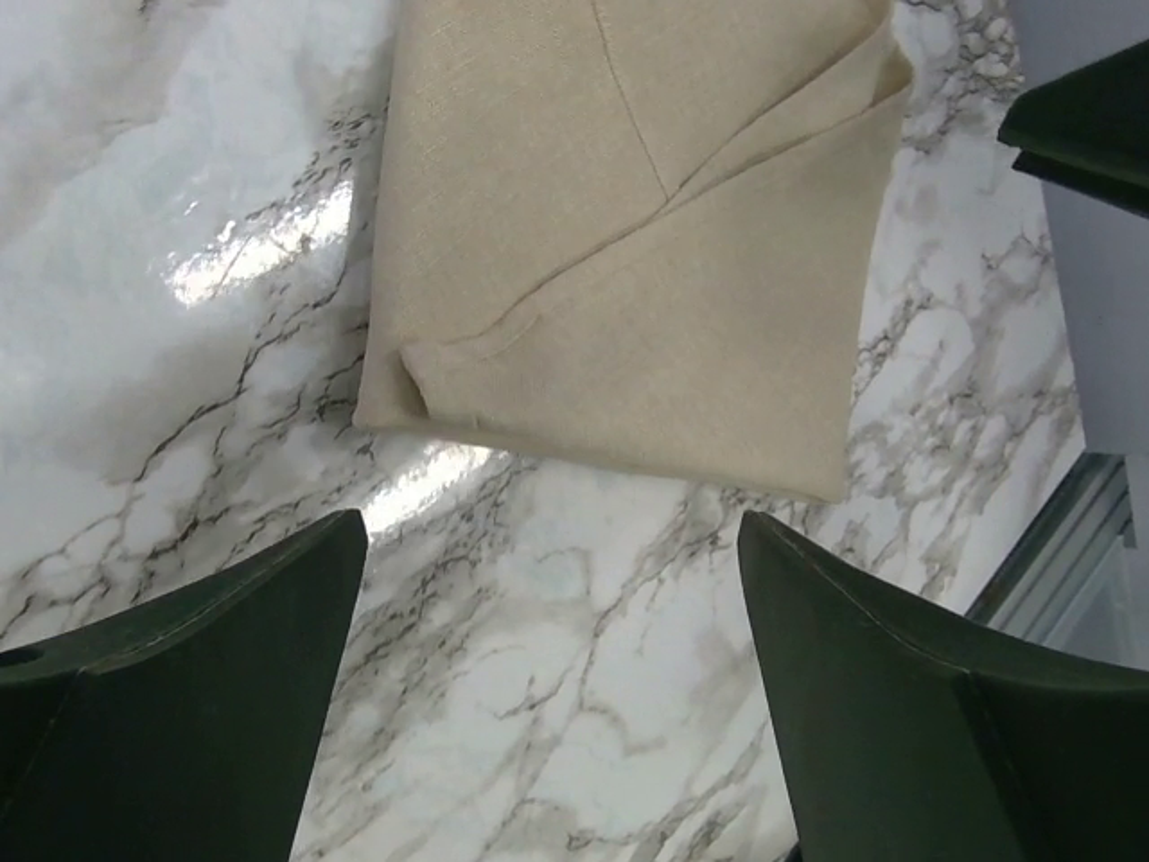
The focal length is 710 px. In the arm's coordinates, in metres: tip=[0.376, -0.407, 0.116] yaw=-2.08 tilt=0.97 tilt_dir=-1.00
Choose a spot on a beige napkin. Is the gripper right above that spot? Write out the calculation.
Beige napkin: at (632, 189)
Going straight down, the gripper lands at: (391, 482)
Offset right in the picture ≈ 0.097 m
Offset up in the picture ≈ 0.108 m
Picture right, in the arm's axes = (cos(yaw), sin(yaw)) = (cos(-2.08), sin(-2.08)) = (-0.487, -0.873)
Picture up, in the arm's axes = (-sin(yaw), cos(yaw)) = (0.873, -0.487)
Move = offset right · picture right + offset up · picture up = 0.097 · (-0.487, -0.873) + 0.108 · (0.873, -0.487) = (0.047, -0.137) m
Target = tip + move = (0.376, -0.407) + (0.047, -0.137) = (0.423, -0.544) m
Length of the move = √(0.047² + (-0.137)²) = 0.145 m
Lined up (within 0.02 m)? 0.145 ≥ 0.02, so no
